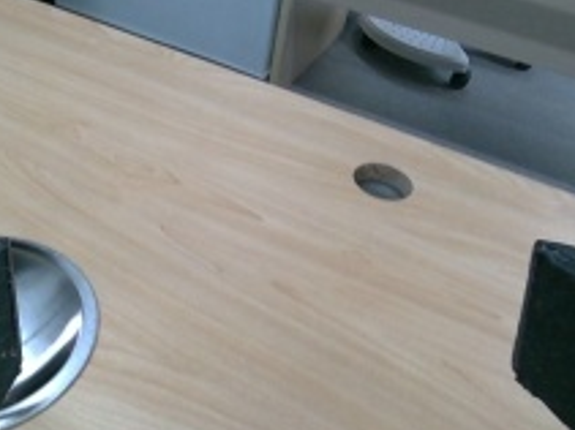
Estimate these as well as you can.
Operator: Judging by depth only, is point 306,349 nearer to the viewer than point 396,63?
[A] No [B] Yes
Robot: [B] Yes
Operator: Please tell me the depth of point 429,325 as seen from the camera.
[A] 14.5 centimetres [B] 39.5 centimetres [C] 65.4 centimetres [D] 23.9 centimetres
Robot: [B] 39.5 centimetres
Operator: Point 47,34 is how far from the camera?
[A] 60.6 centimetres [B] 128.1 centimetres
Robot: [A] 60.6 centimetres
